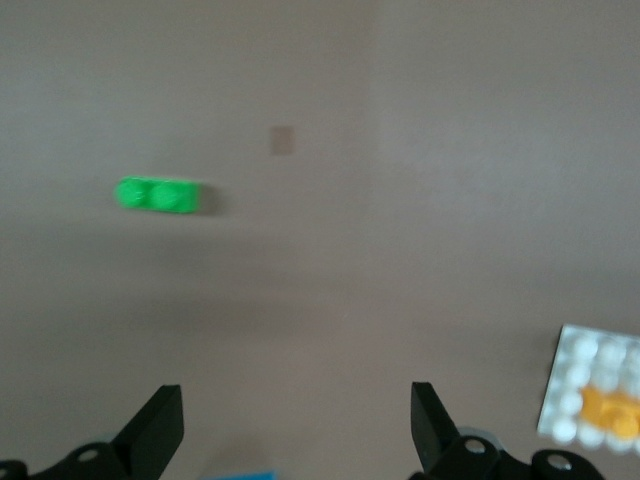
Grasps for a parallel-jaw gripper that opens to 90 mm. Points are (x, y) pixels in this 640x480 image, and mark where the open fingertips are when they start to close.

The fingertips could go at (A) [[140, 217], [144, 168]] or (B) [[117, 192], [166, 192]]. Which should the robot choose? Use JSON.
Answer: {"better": "A", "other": "finger_hits_object"}

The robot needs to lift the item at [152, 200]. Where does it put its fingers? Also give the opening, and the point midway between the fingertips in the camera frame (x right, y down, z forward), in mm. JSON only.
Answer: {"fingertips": [[161, 218], [162, 170]], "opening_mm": 49, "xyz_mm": [-163, -50, 390]}

